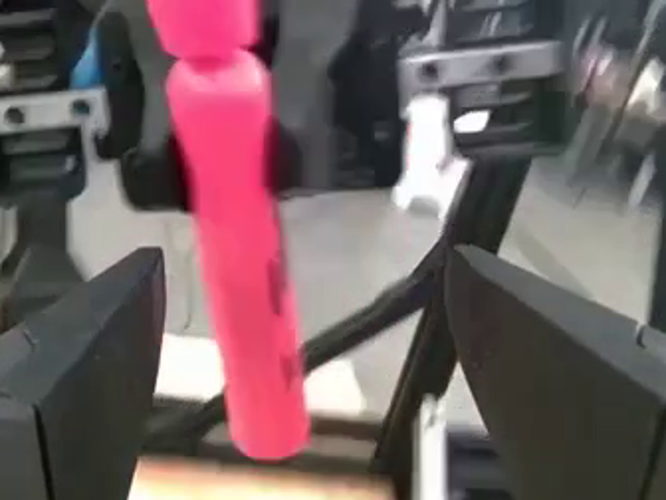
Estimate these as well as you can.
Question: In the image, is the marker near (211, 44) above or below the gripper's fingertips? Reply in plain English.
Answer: The marker near (211, 44) appears above the gripper's fingertips in the image.

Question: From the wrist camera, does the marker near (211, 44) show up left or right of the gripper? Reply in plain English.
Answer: Left, that's it.

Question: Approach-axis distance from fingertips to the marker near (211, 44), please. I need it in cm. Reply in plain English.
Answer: Looks like 0.7 cm.

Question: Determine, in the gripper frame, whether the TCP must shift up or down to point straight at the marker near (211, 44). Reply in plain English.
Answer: You'd move up.

